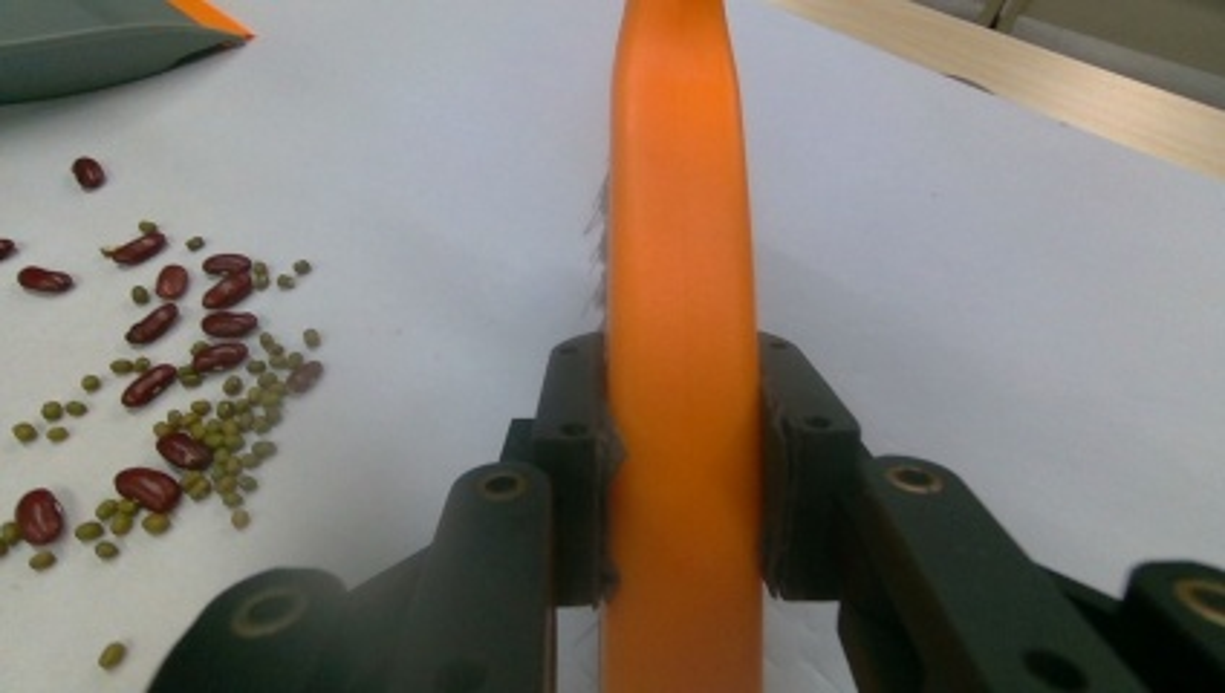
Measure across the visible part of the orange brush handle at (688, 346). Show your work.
Real size ≈ 2.1 cm
Edges: (608, 346), (758, 346)
Apparent size = 758 − 608 = 150 px
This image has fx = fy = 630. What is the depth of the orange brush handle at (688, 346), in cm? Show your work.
Depth = focal length × real size ÷ apparent size = 630 × 2.1 ÷ 150 = 8.8 cm
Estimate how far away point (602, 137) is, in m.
0.254
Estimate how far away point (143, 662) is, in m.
0.141
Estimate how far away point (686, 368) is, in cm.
8.5
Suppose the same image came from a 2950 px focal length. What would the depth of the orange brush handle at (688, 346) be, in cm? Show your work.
Depth = focal length × real size ÷ apparent size = 2950 × 2.1 ÷ 150 = 41.3 cm
